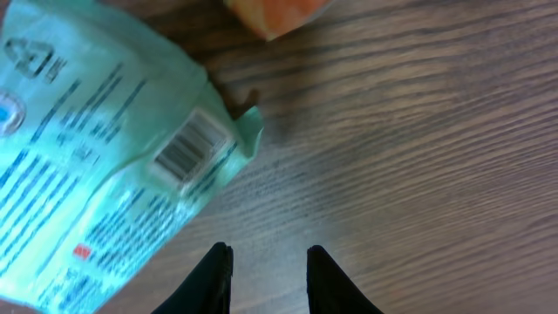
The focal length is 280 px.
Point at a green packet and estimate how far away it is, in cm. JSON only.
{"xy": [125, 144], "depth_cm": 8.5}
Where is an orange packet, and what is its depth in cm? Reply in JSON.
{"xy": [272, 17], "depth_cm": 7.4}
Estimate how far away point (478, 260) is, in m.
0.180
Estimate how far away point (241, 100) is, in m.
0.109
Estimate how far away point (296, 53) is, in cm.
10.3
